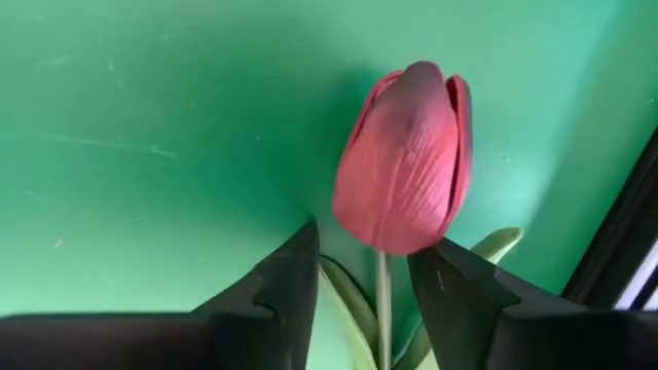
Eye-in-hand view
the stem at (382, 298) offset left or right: 8 millimeters to the right
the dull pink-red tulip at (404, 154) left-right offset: 6 millimeters to the right
